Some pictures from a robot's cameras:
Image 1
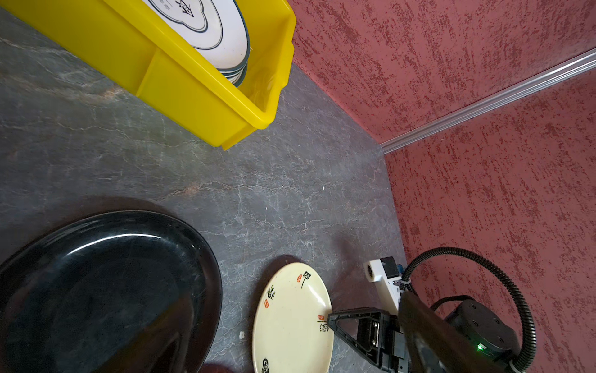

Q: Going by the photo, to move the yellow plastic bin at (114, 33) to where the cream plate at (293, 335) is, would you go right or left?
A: Right.
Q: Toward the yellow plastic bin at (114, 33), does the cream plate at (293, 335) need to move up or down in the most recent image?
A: Up.
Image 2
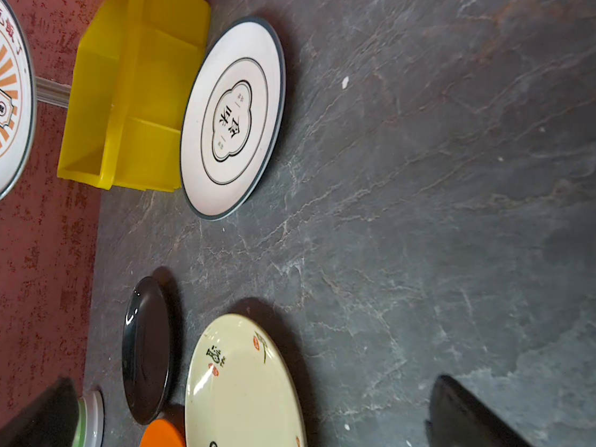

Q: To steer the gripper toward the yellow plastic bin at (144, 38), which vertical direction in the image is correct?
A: Up.
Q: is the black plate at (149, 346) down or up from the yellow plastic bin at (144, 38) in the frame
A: Down.
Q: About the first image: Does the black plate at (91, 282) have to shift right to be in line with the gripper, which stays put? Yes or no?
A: Yes.
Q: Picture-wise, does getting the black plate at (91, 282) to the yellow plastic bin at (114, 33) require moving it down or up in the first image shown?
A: Up.
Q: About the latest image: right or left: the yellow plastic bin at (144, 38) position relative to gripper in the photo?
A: Left.
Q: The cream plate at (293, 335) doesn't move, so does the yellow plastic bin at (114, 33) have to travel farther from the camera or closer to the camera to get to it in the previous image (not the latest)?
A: Farther.
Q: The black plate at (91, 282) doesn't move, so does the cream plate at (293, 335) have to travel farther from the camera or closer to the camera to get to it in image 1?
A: Closer.
